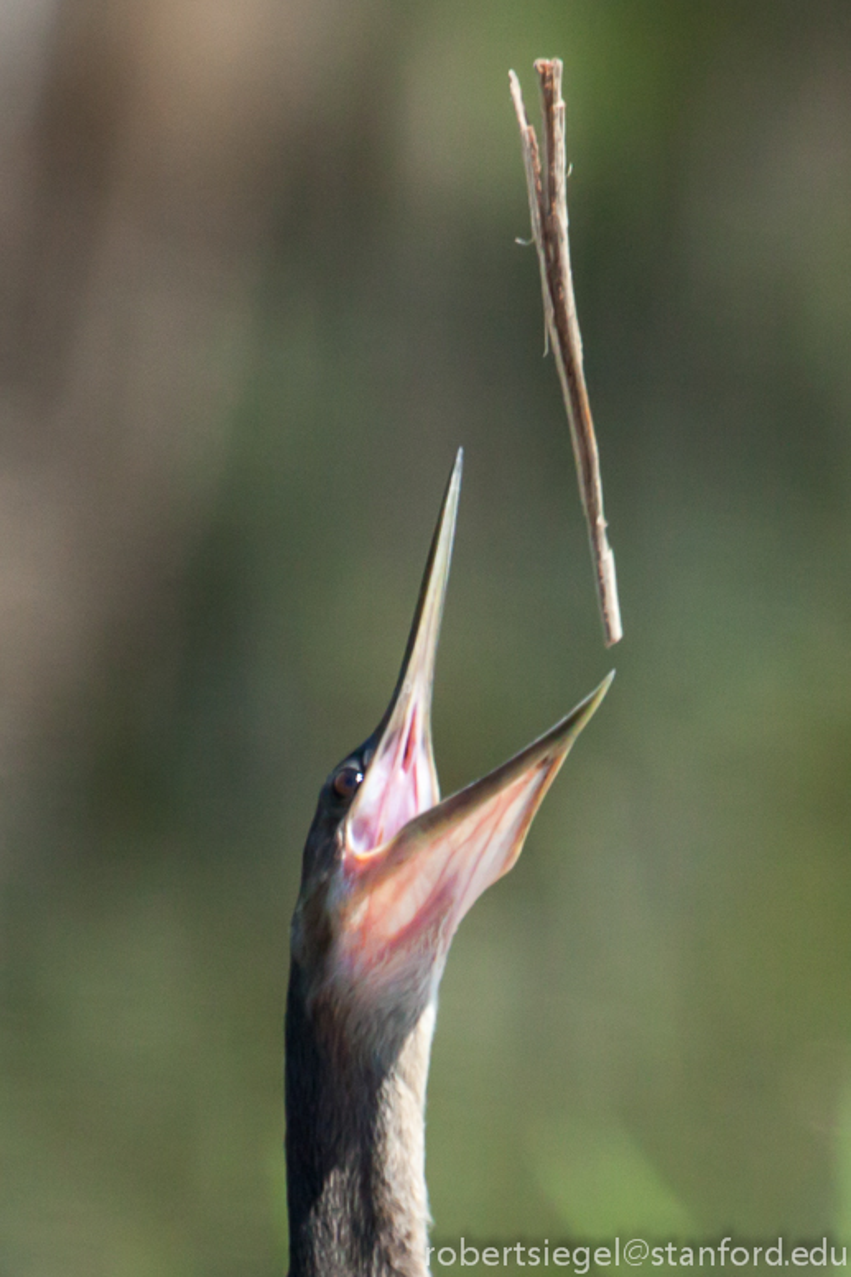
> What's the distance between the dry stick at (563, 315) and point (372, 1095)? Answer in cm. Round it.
Measured in 3D, the distance from the dry stick at (563, 315) to point (372, 1095) is 26 centimetres.
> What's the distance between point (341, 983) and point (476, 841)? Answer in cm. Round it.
Measured in 3D, the distance from point (341, 983) to point (476, 841) is 7 centimetres.
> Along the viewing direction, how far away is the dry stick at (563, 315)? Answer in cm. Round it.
In camera coordinates, the dry stick at (563, 315) has a depth of 49 centimetres.
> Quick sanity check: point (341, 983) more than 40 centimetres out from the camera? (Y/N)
Y
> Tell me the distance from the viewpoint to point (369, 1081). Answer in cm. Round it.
Point (369, 1081) appears at a camera distance of 58 centimetres.
